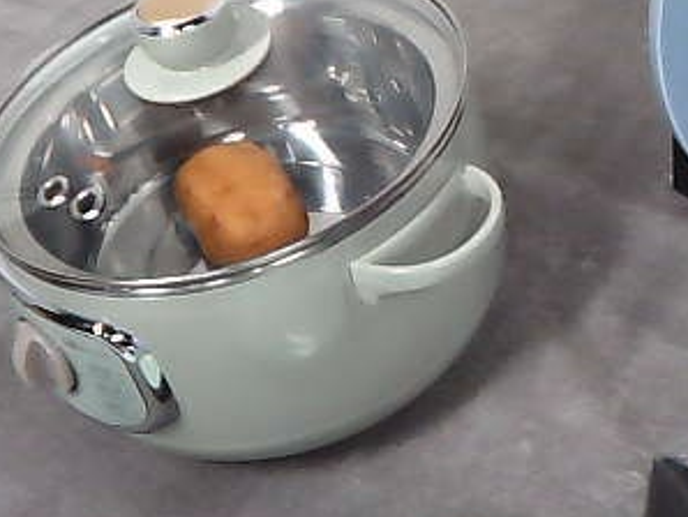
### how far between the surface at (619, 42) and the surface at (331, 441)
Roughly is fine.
35cm

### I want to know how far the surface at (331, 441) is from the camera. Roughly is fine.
48cm

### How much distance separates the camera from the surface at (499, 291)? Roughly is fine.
55cm

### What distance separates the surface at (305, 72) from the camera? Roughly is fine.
57cm

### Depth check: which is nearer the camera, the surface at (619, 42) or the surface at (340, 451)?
The surface at (340, 451)

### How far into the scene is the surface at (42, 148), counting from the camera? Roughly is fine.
53cm

